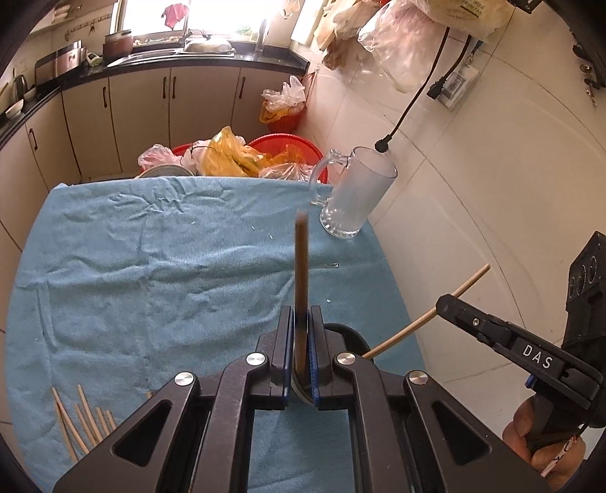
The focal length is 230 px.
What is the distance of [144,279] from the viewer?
0.869 feet

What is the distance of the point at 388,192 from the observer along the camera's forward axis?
56.6 centimetres

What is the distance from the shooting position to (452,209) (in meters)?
0.390

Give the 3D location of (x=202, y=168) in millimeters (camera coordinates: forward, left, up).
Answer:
(656, 312, 265)

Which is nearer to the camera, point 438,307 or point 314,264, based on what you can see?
point 438,307

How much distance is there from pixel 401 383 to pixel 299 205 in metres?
0.395

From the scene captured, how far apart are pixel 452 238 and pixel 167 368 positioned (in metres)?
0.520

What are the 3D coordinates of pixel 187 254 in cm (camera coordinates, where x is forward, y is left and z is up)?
(31.0, 16.4, -0.2)

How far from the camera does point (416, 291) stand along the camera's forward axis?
1.612ft

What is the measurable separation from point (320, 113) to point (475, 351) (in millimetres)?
987

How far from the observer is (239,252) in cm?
33.4

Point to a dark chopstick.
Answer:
[301, 273]

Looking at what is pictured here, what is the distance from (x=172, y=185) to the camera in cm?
36.7

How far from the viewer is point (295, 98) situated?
88.5 cm

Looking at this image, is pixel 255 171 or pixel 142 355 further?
pixel 255 171

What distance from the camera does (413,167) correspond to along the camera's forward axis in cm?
47.2

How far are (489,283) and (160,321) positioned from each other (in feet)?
1.708

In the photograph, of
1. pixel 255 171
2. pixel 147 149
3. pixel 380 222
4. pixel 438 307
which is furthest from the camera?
pixel 147 149
